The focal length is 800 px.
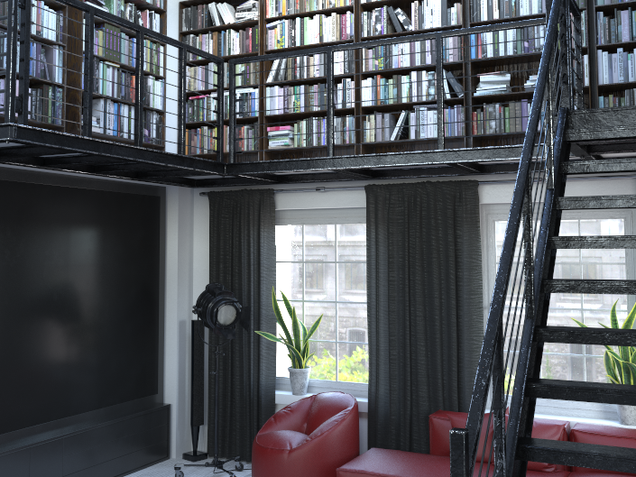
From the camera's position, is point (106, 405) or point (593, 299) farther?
point (106, 405)

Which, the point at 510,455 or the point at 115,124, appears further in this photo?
the point at 115,124

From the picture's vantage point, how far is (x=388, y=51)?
6.39 metres

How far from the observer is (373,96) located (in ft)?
21.1

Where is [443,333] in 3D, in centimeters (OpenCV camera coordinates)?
(97, 73, 635)

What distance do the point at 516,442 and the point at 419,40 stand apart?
3.54 m

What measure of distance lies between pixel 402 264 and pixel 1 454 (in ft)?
10.7

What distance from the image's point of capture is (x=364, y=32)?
648 cm

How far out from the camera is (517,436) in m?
2.71

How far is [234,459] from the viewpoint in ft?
22.2

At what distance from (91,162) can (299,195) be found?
6.94ft

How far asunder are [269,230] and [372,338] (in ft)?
4.27

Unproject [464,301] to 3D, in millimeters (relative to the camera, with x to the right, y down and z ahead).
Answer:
(1119, 479, 6250)

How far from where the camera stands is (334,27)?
6587 mm

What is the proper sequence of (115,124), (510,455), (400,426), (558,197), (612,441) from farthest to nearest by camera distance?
(400,426) → (115,124) → (612,441) → (558,197) → (510,455)

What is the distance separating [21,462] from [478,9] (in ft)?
15.4

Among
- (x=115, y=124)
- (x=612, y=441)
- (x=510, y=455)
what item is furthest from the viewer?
(x=115, y=124)

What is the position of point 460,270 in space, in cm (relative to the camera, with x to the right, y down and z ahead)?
(111, 24, 633)

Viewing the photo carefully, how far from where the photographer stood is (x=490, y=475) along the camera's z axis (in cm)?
539

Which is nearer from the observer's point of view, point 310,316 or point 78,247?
point 78,247

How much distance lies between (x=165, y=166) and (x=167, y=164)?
0.22ft

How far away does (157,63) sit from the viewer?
649 cm

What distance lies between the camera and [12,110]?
424 centimetres
